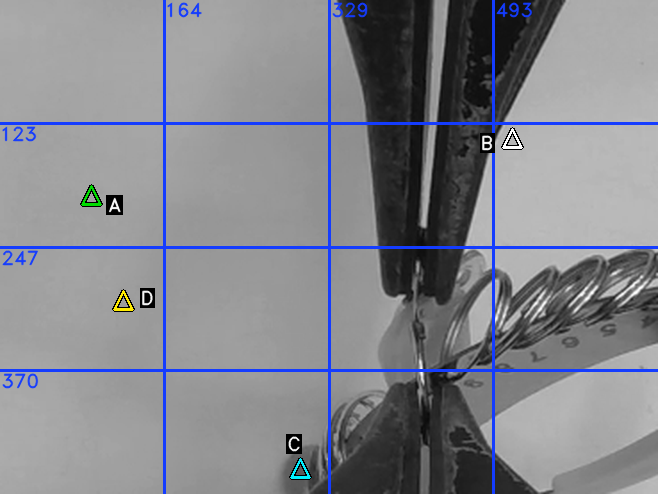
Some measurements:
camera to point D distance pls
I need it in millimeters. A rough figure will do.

346 mm.

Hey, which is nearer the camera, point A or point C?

Point C.

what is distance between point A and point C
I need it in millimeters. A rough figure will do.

187 mm.

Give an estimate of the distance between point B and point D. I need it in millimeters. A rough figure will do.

181 mm.

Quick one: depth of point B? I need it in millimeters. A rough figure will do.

328 mm.

